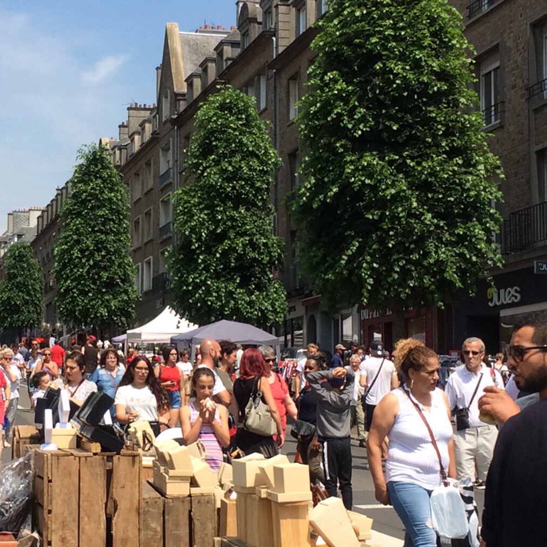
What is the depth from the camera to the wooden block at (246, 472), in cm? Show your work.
Edge pixels: (231, 460), (264, 460)
Real span parallel to the image plane ≈ 15.3 cm
Span in the image = 264 - 231 = 33 px
Focal length ≈ 1030 px
Distance = focal length * real span / span in the image = 1030 * 15.3 / 33 = 477.5 cm
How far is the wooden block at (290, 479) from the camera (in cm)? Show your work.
Edge pixels: (273, 478), (309, 478)
Real span parallel to the image plane ≈ 15.4 cm
Span in the image = 309 - 273 = 36 px
Distance = focal length * real span / span in the image = 1030 * 15.4 / 36 = 440.6 cm
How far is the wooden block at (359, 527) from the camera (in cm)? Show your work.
Edge pixels: (351, 511), (363, 541)
Real span parallel to the image plane ≈ 15.4 cm
Span in the image = sqrt((363 - 351)^2 + (541 - 511)^2) = 32 px
Distance = focal length * real span / span in the image = 1030 * 15.4 / 32 = 495.7 cm
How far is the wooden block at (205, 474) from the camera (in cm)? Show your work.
Edge pixels: (192, 457), (192, 494)
Real span parallel to the image plane ≈ 18.8 cm
Span in the image = 494 - 457 = 37 px
Distance = focal length * real span / span in the image = 1030 * 18.8 / 37 = 523.4 cm
